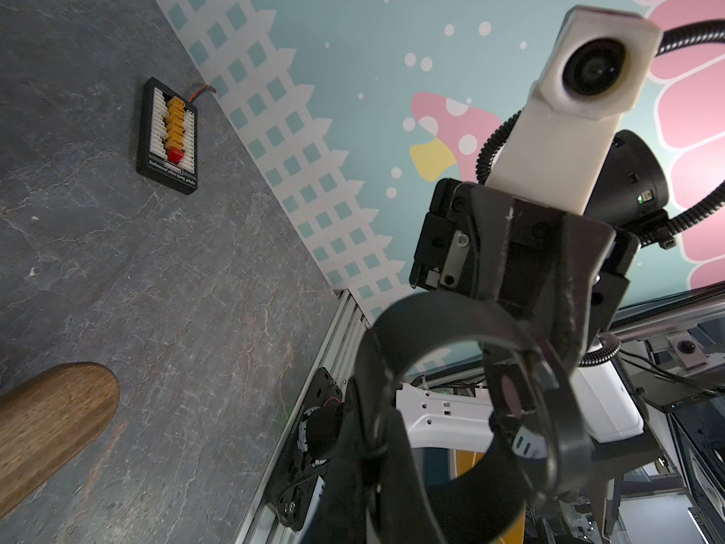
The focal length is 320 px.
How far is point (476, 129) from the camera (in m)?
0.552
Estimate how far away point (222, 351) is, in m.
0.396
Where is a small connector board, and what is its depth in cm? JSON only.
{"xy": [166, 154], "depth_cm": 40.5}
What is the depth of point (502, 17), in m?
0.484
